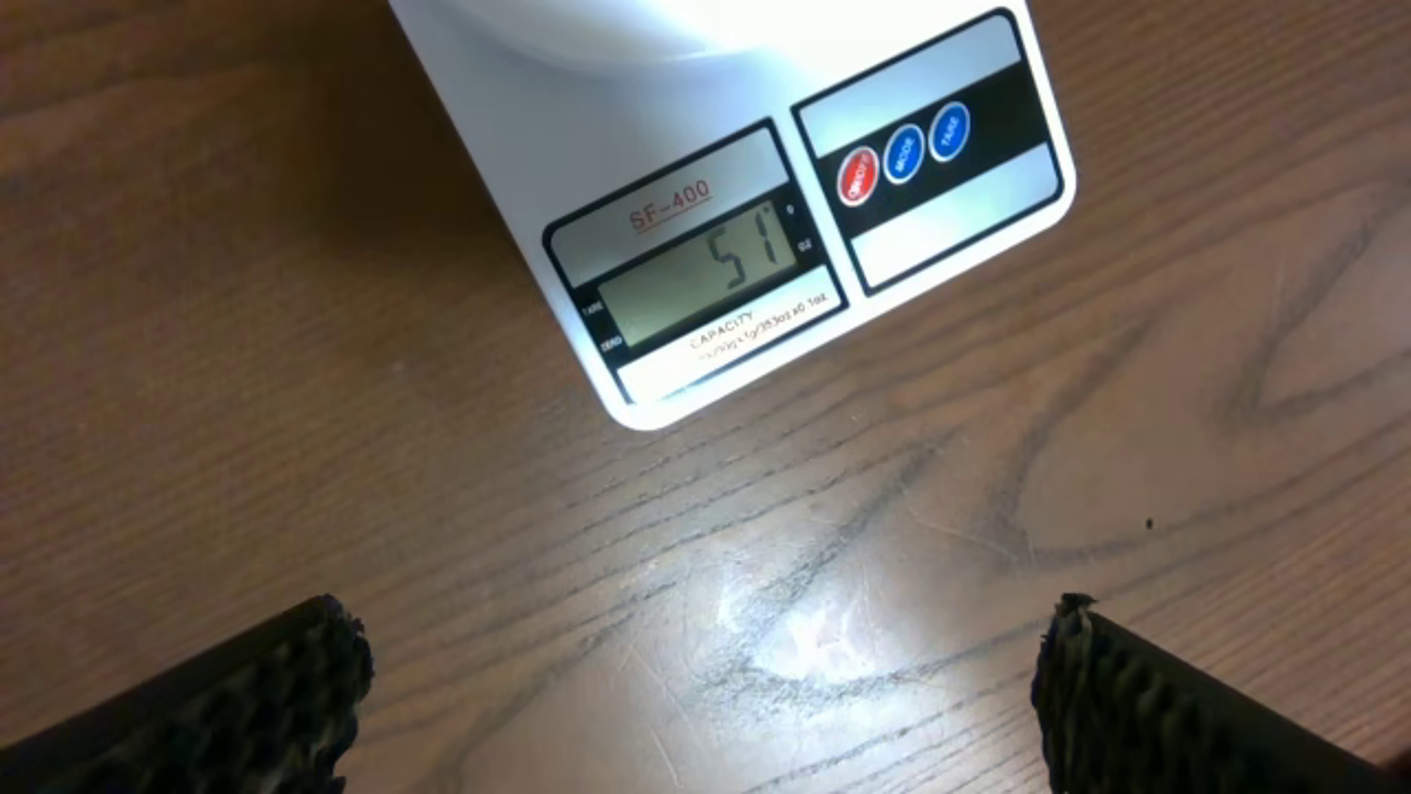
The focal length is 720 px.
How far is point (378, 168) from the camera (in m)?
0.194
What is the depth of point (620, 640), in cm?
21.9
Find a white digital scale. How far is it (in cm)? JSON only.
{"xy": [761, 162], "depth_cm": 18.7}
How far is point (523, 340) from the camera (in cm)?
20.5
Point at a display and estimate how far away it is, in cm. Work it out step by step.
Location: (697, 274)
Edge pixels: (613, 315), (781, 232)
Apparent span = √((781 - 613)² + (315 - 232)²) = 187 px
Real span ≈ 5.0 cm
Depth = focal length · real span / apparent span = 720 · 5.0 / 187 = 19.3 cm
